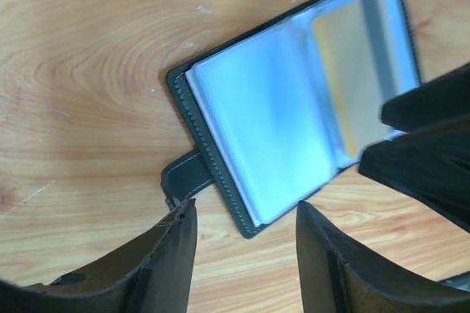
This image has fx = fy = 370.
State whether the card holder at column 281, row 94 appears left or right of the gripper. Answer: right
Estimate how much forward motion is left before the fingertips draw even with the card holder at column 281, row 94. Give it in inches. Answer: 2.9
